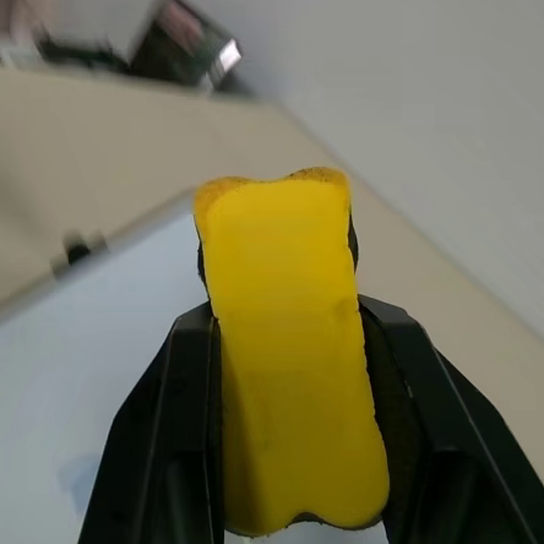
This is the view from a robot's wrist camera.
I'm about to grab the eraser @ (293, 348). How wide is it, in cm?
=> Something like 2.4cm.
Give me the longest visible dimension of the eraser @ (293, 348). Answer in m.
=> Looks like 0.057m.
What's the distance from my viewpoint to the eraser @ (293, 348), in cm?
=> Estimated at 7.9cm.
